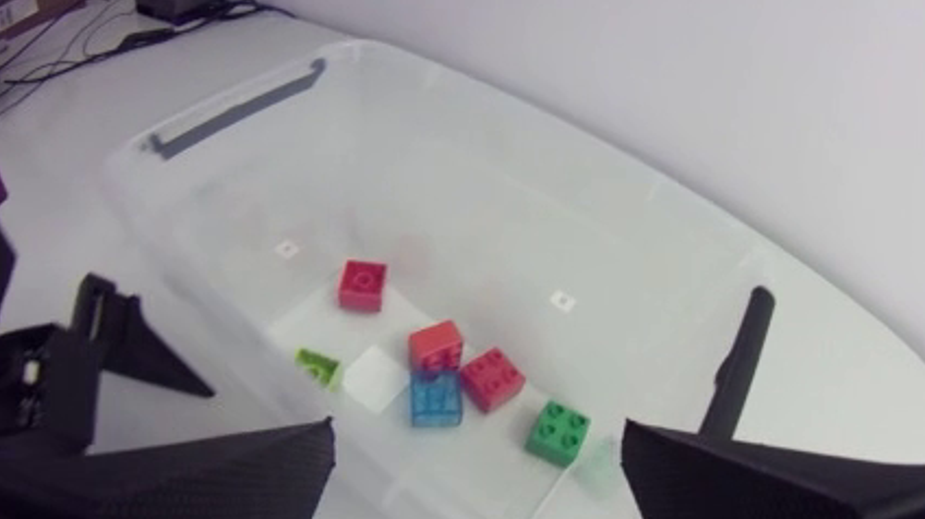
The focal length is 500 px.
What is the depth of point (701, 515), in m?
0.072
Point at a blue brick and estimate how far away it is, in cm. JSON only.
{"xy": [433, 384], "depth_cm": 32.0}
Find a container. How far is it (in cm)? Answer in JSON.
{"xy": [365, 158], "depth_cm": 32.0}
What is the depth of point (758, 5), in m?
0.374
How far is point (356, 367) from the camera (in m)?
0.335
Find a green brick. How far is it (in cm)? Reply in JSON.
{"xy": [559, 428], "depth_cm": 30.5}
